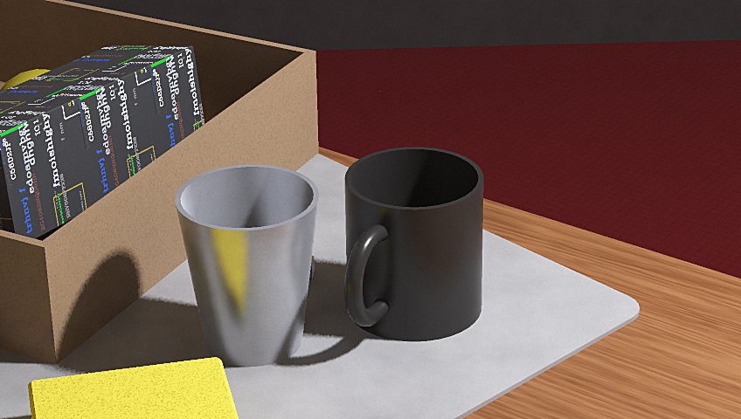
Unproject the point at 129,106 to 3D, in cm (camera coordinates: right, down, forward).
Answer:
(-14.9, -6.3, 122.9)

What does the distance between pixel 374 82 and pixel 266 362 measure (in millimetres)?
2447

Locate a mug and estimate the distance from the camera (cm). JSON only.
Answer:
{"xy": [413, 248], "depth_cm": 110.1}

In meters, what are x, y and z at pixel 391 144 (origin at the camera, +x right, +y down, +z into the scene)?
(0.036, -0.108, 3.311)

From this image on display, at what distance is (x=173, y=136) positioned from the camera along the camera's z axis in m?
1.272

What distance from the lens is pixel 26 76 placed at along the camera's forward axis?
1296 mm

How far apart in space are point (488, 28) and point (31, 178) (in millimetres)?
2565

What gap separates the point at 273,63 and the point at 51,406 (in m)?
0.371

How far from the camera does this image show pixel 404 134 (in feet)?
10.969

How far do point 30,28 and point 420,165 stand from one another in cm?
38.6

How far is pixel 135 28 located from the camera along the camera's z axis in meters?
1.369

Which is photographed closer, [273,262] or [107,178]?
[273,262]

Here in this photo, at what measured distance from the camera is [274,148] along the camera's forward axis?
128.9 cm

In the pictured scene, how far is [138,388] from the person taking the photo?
104.3cm

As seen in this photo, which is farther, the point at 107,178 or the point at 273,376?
the point at 107,178

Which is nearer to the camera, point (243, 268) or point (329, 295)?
point (243, 268)

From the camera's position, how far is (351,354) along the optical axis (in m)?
1.118

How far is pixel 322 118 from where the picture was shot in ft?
11.173
